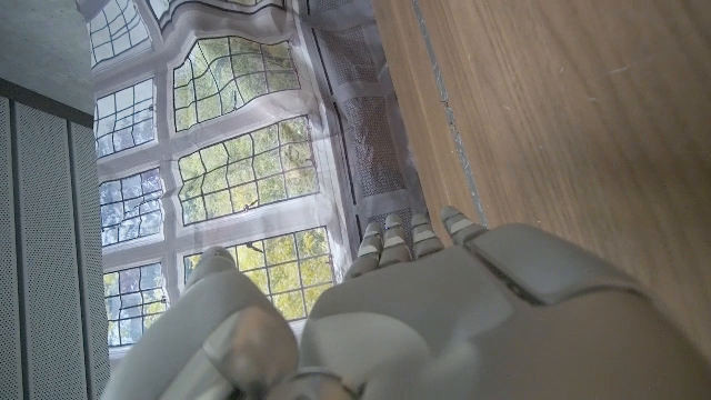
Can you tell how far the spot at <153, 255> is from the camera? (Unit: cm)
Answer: about 59.9 centimeters
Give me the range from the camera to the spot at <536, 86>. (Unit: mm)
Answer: about 153 millimeters
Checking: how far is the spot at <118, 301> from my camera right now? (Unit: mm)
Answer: about 609 millimeters
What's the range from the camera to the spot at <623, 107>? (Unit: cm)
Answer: about 10.7 centimeters
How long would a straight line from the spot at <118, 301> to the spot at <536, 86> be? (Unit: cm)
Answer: about 87.1 centimeters
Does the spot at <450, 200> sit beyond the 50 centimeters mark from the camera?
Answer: nope
